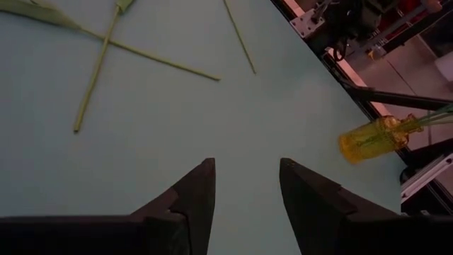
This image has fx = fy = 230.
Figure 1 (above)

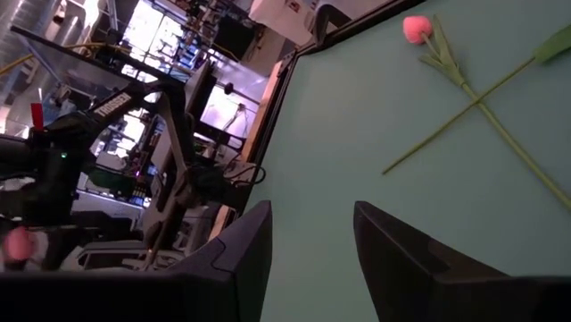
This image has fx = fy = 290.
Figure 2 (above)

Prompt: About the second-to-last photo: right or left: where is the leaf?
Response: left

